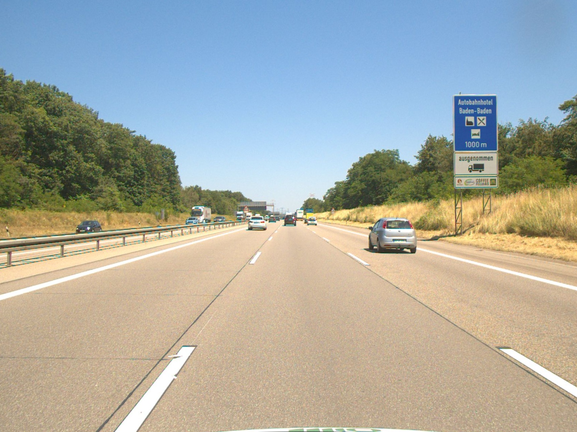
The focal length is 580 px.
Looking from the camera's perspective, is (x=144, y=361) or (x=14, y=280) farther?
(x=14, y=280)

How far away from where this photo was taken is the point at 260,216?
59987 millimetres

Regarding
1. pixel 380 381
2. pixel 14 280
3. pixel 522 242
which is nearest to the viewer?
pixel 380 381

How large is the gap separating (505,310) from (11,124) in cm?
8162

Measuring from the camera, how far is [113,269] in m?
16.4

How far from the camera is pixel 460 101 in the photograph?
127ft

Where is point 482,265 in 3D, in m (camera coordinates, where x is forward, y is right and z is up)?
(18.48, 6.21, -1.52)

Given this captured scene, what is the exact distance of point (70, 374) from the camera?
18.4ft

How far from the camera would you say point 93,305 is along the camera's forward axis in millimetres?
9768

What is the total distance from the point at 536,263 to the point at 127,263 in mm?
13272

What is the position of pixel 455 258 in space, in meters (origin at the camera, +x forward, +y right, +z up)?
(21.52, 6.20, -1.50)

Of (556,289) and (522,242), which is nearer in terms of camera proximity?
(556,289)

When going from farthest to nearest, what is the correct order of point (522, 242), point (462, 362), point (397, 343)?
point (522, 242), point (397, 343), point (462, 362)

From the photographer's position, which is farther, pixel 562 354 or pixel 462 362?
pixel 562 354

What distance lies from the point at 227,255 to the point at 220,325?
13.8m

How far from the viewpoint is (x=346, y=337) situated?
742 centimetres

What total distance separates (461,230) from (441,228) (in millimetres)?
4262

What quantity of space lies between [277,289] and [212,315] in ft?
10.9

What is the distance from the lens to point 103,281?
526 inches

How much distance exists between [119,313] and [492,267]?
12.4m

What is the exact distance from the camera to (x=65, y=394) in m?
4.97

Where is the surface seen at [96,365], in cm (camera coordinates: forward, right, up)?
(590, -192, -143)

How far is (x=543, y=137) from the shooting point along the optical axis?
78.7 meters
